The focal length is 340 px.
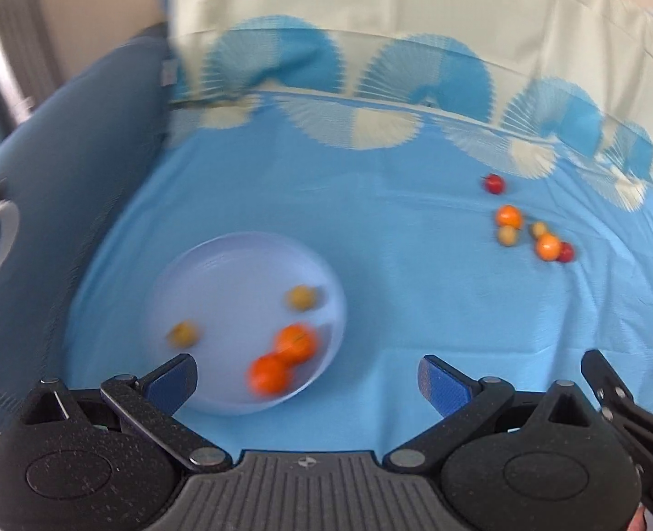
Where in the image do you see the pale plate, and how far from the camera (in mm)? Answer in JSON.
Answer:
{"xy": [228, 267], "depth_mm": 363}

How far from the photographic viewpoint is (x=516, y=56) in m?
0.485

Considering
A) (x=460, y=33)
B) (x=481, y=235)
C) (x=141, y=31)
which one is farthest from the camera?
(x=141, y=31)

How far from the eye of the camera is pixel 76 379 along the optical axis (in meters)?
0.277

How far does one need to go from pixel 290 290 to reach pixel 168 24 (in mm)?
572

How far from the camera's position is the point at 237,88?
545mm

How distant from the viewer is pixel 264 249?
374mm

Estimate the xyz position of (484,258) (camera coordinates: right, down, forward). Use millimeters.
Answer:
(204, -10, 405)

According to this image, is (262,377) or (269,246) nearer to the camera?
(262,377)

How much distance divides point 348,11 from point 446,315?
50.6 cm

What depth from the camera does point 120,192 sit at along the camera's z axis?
0.404 metres

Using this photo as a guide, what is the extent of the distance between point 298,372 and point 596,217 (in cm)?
57.3

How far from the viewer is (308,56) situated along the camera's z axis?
517mm

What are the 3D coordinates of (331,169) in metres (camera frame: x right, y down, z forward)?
(0.008, -0.139, 0.479)

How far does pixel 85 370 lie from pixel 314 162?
410 mm

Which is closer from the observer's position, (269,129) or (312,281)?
(312,281)

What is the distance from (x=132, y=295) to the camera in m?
0.344

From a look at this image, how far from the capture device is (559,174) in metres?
0.518
